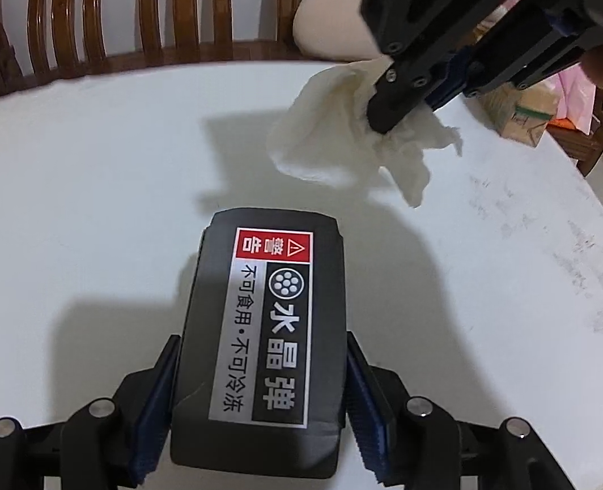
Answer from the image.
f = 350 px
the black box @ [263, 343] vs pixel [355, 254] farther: Pixel [355, 254]
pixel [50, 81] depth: 87.1 cm
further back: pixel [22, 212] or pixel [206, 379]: Pixel [22, 212]
